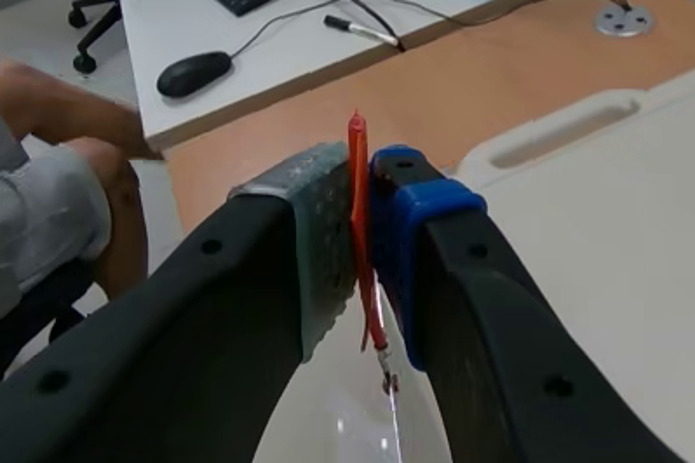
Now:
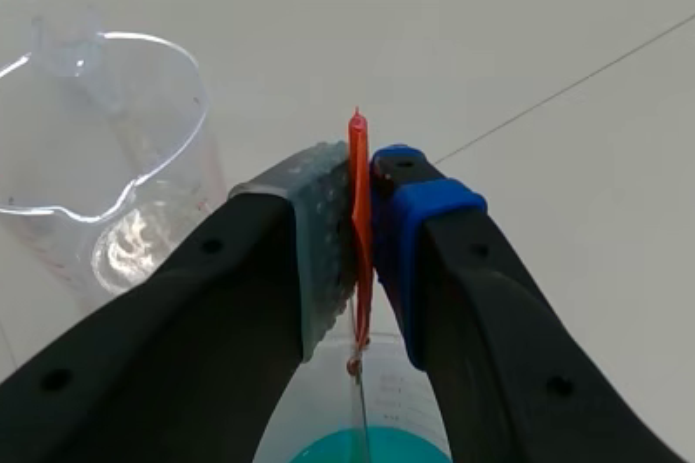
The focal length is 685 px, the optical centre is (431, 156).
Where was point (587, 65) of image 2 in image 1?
out of view
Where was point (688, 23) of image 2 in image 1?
out of view
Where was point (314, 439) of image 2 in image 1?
out of view
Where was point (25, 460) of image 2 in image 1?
on the gripper
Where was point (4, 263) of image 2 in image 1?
out of view
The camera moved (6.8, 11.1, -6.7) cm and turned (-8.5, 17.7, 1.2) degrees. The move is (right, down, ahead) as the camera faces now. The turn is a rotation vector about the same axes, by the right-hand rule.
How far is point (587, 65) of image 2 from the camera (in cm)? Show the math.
Same point in image 1: out of view, so can't triangulate
Estimated depth ≈ 40.6 cm
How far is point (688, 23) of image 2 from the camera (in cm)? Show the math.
Same point in image 1: out of view, so can't triangulate
Estimated depth ≈ 43.1 cm
